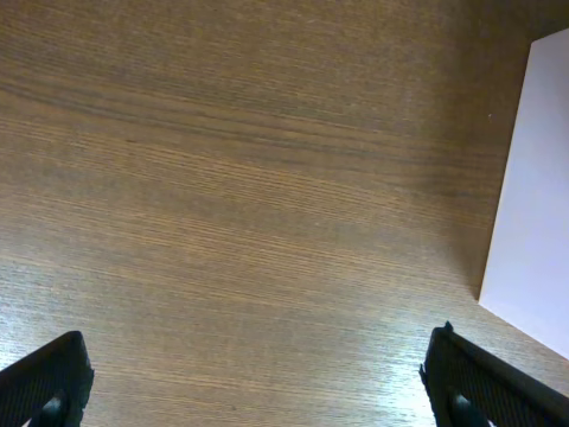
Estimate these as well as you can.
* **sensor-to-surface at (368, 276) distance:** 0.284 metres
* **spatial distance the surface at (90, 332) to the surface at (193, 206):** 0.118 metres
* **camera depth of the surface at (193, 206):** 0.261 metres
* **depth order the surface at (448, 294) vs the surface at (202, 20) - farther:** the surface at (448, 294)
